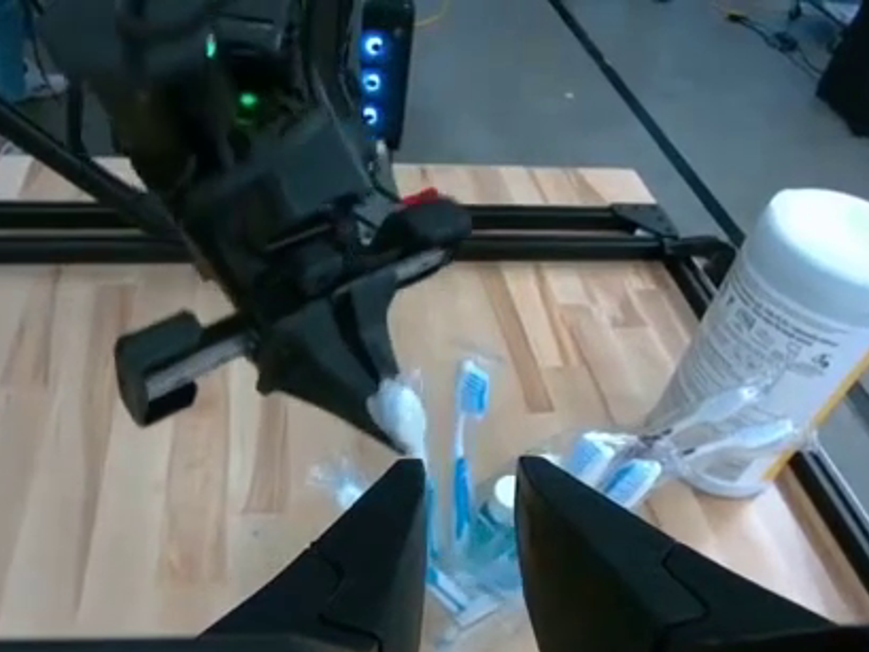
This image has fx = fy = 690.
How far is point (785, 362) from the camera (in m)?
0.435
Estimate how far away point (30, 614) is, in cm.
41.5
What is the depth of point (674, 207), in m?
2.469
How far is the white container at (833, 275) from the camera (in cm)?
41.5
